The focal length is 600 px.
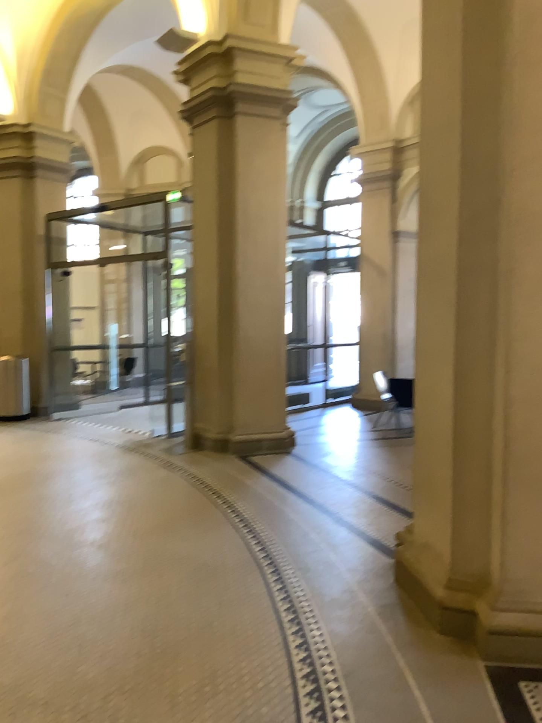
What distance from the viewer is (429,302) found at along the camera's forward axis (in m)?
3.18

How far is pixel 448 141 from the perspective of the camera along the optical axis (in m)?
2.97

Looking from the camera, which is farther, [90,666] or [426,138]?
[426,138]

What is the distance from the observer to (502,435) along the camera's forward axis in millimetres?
2799

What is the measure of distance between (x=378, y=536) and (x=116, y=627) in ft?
6.57

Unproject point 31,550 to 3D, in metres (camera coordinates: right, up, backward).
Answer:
(-1.60, -1.32, -4.02)

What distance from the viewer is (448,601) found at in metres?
2.97

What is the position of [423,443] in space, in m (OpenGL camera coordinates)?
(0.84, -0.49, -3.27)

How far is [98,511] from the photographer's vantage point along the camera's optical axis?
15.8 feet

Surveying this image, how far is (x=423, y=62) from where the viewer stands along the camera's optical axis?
3230 mm

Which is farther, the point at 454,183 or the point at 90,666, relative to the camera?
the point at 454,183

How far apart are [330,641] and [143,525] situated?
2030 mm

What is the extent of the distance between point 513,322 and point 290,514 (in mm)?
2691

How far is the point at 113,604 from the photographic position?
129 inches

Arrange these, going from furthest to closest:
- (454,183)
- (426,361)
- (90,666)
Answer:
(426,361) > (454,183) > (90,666)

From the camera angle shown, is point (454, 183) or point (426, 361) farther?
point (426, 361)

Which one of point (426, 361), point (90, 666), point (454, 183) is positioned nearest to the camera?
point (90, 666)

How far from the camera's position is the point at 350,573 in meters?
3.69

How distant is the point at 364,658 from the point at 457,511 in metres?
0.83

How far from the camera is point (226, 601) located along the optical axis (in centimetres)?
331

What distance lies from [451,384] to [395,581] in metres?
1.31

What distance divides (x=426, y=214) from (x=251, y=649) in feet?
7.67

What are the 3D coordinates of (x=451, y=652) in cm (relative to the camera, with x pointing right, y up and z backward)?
(85, -140, -281)
